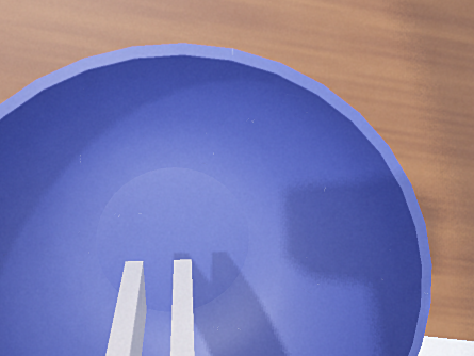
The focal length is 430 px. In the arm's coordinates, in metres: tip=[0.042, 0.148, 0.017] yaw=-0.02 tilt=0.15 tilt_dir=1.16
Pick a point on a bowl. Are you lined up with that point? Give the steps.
Bowl: pixel (158, 192)
Where the gripper would land: (160, 237)
Gap right in the image ≈ 0.000 m
Gap up in the image ≈ 0.019 m
Image right, in the arm's axes = (cos(yaw), sin(yaw)) = (cos(-0.02), sin(-0.02)) = (1.000, -0.020)
Image up, in the arm's axes = (-sin(yaw), cos(yaw)) = (0.020, 1.000)
Move = gap right · image right + gap up · image up = 0.000 · (1.000, -0.020) + 0.019 · (0.020, 1.000) = (0.000, 0.019) m
New position = tip + move = (0.042, 0.148) + (0.000, 0.019) = (0.042, 0.167) m
Distance to move = √(0.000² + 0.019²) = 0.019 m
Lined up (within 0.02 m)? 0.019 < 0.02, so yes
